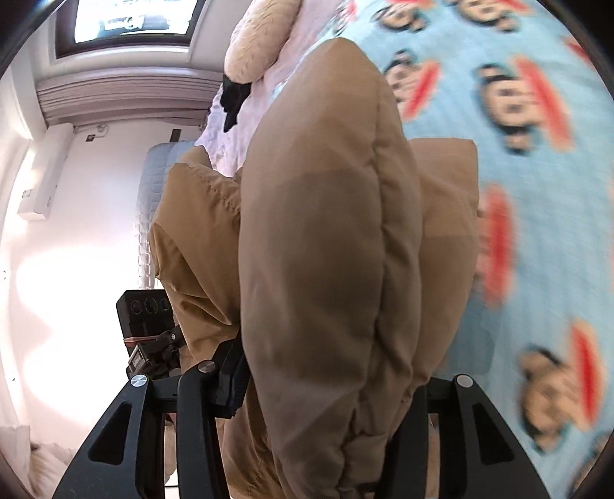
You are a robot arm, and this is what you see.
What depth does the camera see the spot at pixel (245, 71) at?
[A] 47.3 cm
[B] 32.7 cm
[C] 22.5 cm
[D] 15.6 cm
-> A
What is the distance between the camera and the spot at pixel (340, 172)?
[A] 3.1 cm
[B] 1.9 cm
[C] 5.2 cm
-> C
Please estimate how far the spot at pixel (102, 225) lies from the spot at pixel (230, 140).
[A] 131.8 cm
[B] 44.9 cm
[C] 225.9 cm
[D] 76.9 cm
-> A
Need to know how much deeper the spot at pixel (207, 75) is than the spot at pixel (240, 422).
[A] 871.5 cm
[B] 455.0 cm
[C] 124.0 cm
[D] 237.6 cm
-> C
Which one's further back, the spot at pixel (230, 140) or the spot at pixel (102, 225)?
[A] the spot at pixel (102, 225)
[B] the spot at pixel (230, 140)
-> A
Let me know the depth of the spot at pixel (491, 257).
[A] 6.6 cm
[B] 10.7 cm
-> B
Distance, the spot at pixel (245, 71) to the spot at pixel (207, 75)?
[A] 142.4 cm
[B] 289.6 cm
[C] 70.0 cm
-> A
